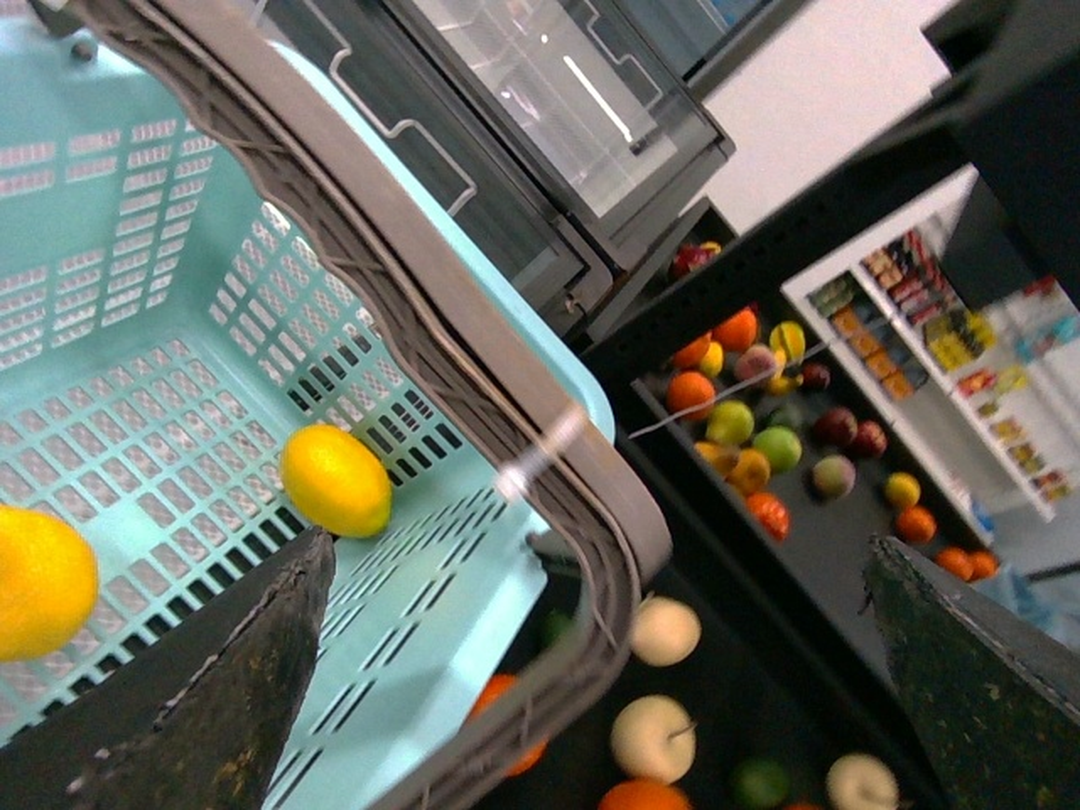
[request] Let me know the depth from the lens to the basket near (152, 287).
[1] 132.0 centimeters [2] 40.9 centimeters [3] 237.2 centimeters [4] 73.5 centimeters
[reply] [2]
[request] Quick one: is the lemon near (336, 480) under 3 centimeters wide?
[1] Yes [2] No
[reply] [2]
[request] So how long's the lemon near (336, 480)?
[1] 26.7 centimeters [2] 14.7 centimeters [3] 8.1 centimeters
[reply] [3]
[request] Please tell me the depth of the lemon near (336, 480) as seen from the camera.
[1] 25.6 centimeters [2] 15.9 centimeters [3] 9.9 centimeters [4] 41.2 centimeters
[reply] [4]
